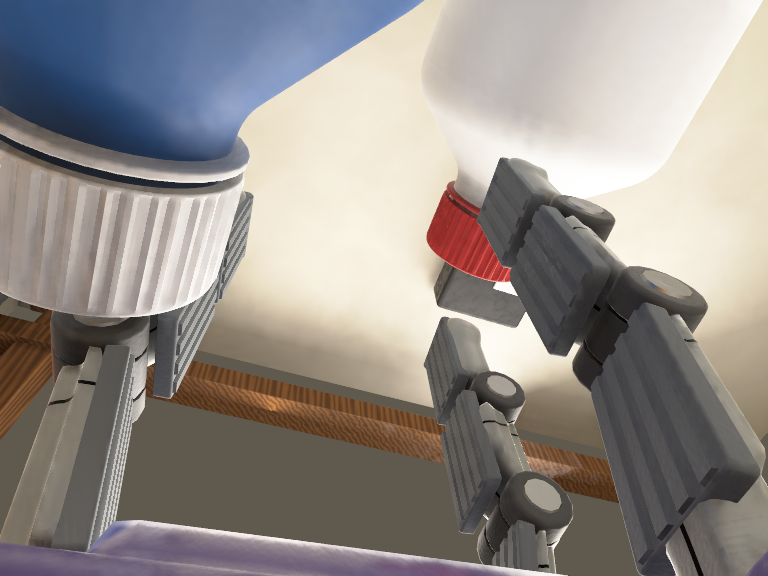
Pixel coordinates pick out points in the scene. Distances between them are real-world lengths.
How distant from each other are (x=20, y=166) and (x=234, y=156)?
30mm

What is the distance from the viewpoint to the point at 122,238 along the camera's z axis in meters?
0.077

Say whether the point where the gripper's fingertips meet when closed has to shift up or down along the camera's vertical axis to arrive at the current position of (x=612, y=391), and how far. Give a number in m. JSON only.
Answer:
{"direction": "down", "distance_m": 0.019}

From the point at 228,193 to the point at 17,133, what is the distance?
29mm

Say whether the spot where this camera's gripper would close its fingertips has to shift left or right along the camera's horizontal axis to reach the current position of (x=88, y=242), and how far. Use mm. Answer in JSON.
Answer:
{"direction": "left", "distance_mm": 34}

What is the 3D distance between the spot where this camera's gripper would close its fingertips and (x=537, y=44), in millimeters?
101

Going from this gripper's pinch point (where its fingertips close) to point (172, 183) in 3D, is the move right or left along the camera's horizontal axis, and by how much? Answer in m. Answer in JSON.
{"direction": "left", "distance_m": 0.023}

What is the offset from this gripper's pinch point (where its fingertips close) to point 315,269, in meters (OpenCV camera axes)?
(-0.267, -0.072, 2.028)

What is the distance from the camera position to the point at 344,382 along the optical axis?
2.462 m

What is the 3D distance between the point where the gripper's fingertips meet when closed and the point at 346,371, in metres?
2.321

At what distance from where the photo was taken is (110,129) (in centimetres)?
7.1

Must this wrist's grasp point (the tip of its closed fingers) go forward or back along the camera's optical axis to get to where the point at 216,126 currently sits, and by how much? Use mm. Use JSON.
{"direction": "back", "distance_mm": 68}

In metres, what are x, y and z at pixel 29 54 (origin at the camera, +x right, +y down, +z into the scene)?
(-0.042, -0.028, 0.064)

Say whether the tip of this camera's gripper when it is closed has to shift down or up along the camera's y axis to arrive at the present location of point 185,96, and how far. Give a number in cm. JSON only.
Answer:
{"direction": "up", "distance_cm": 2.2}

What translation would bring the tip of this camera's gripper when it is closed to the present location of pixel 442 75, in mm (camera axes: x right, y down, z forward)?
(30, -77, 57)

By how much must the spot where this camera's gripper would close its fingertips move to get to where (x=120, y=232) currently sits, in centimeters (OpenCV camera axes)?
(-2.9, -0.5, -7.1)

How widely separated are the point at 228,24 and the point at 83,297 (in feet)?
0.150

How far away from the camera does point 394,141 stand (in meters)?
1.934

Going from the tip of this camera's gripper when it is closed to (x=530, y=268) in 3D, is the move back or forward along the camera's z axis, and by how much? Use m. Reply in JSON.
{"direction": "back", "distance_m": 0.030}

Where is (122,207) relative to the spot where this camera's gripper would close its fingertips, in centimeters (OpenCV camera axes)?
(-2.8, -0.8, -7.2)
